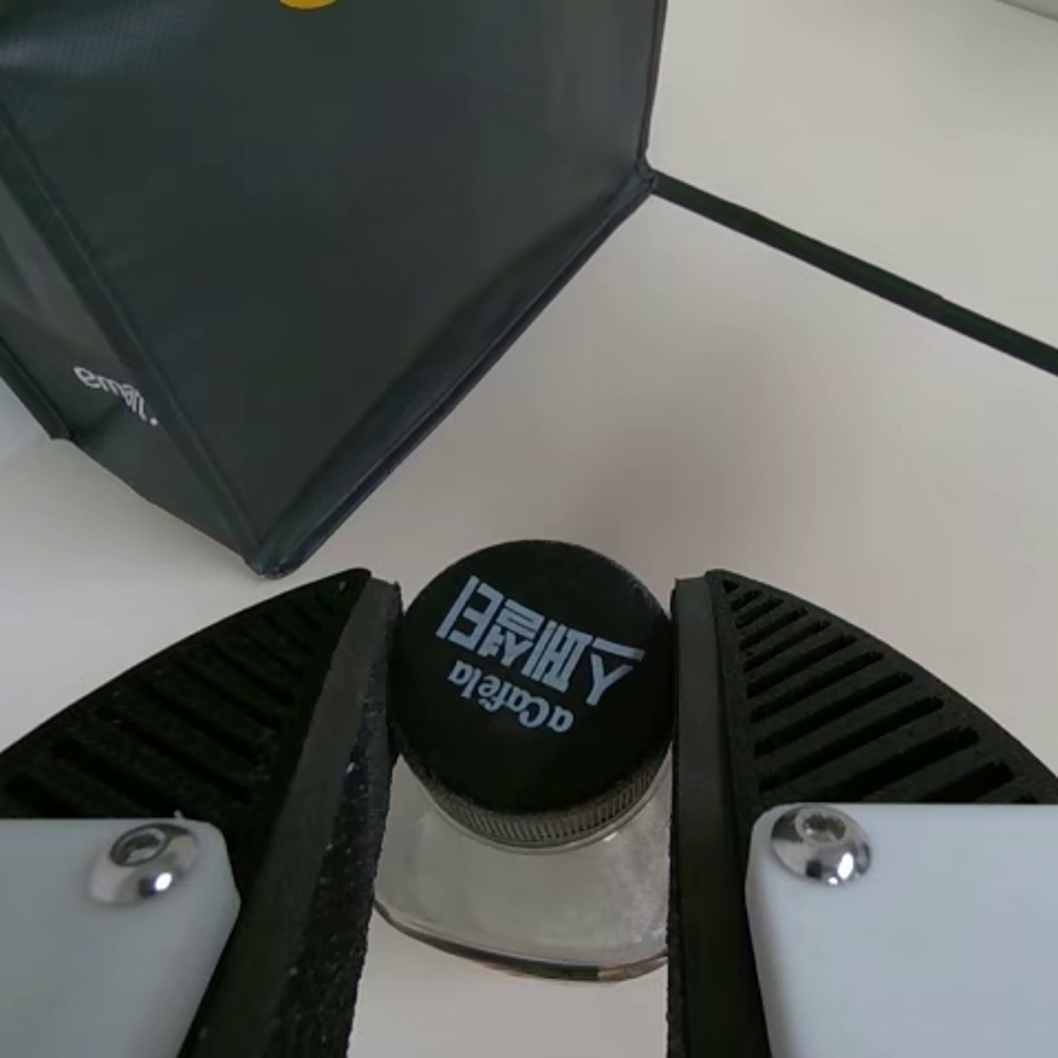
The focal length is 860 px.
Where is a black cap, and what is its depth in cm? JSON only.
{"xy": [532, 677], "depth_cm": 11.4}
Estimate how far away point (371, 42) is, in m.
0.240
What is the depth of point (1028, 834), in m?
0.069
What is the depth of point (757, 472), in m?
0.364
